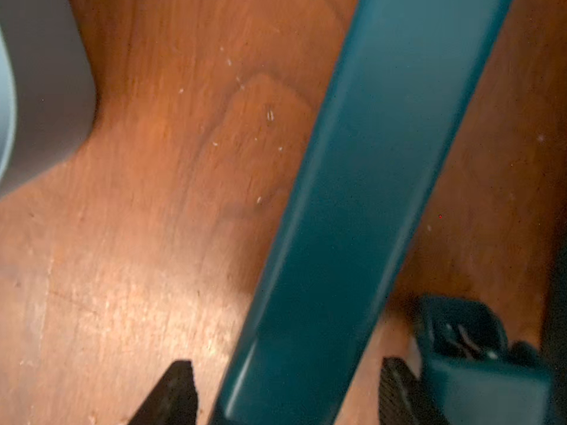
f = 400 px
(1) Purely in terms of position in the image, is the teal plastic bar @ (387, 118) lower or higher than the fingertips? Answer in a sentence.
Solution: The teal plastic bar @ (387, 118) is higher in the image.
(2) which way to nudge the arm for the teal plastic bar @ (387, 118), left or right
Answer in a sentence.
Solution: It's right for the teal plastic bar @ (387, 118).
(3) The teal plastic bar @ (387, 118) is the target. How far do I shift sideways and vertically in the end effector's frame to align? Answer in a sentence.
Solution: Shift 18 mm right and 59 mm up.
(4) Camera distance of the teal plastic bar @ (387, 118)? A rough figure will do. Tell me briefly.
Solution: Depth: 80 mm.
